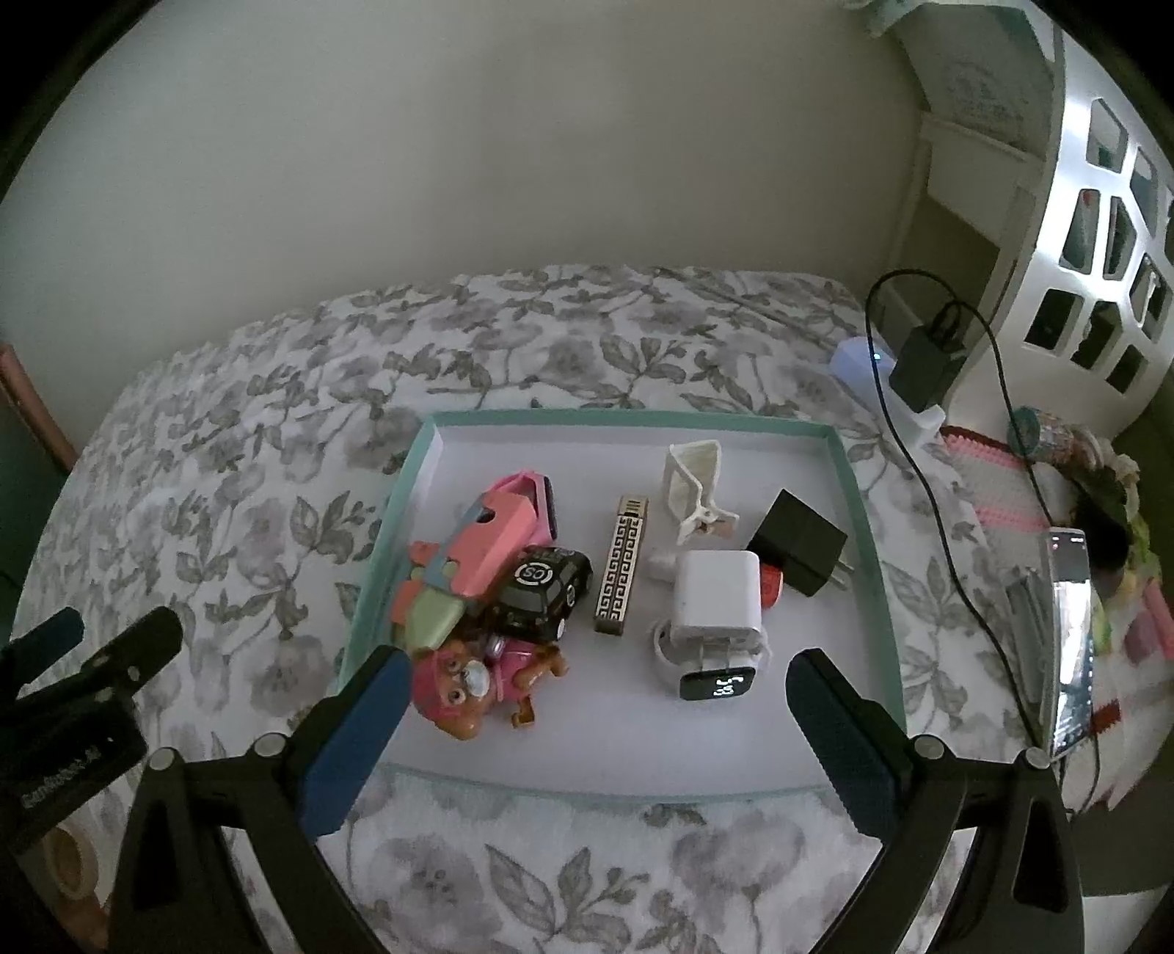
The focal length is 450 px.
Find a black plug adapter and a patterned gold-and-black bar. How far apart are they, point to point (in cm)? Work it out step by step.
Black plug adapter: pixel (800, 544), depth ≈ 23.6 cm
Patterned gold-and-black bar: pixel (622, 566), depth ≈ 24.1 cm
Gap in the image plane ≈ 10.2 cm
Depth gap = 24.1 - 23.6 = 0.5 cm
Straight-line distance = √(gap in the image plane² + depth gap²) = √(10.2² + 0.5²) = 10.2 cm
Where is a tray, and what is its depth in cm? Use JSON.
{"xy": [624, 420], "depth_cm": 30.3}
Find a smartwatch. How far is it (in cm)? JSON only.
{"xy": [716, 687], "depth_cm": 20.3}
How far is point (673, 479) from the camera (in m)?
0.261
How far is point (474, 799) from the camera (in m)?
0.194
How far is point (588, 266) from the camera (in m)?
0.480
